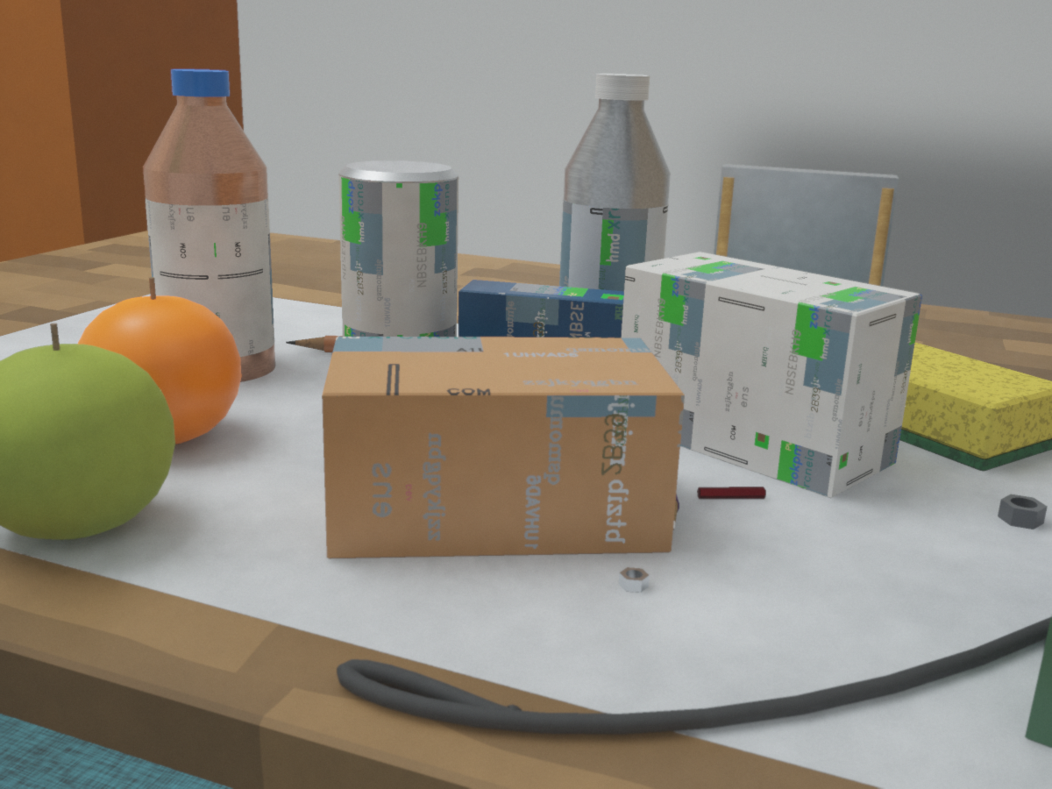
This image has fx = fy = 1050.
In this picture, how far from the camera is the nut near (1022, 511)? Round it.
44 cm
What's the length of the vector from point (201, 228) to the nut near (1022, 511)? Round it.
43 cm
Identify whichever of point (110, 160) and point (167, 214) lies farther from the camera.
point (110, 160)
